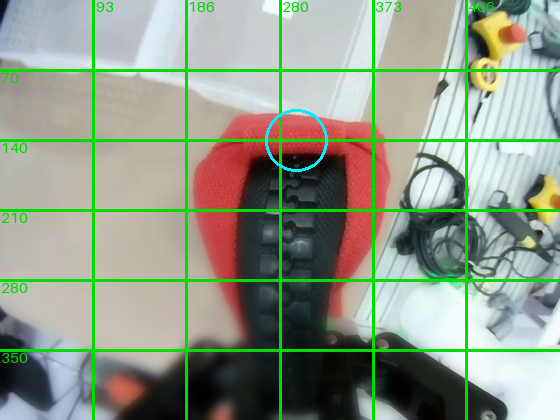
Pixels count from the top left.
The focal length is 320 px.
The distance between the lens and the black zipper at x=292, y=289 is 7.3 centimetres.
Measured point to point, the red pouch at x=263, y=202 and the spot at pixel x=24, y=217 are 45.6 centimetres apart.
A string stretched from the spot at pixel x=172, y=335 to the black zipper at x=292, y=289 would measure 41.8 centimetres.
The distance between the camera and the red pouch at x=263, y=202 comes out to 8.1 centimetres.
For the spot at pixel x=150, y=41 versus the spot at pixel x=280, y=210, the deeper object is the spot at pixel x=150, y=41.
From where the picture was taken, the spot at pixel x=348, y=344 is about 10.4 centimetres away.
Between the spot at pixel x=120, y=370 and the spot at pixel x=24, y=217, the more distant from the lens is the spot at pixel x=120, y=370.
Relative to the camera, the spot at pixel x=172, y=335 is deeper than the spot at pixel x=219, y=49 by 10.6 centimetres.
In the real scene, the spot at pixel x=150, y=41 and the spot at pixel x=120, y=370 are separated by 157.7 centimetres, point to point.
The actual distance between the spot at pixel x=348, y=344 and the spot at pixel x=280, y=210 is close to 5.9 centimetres.
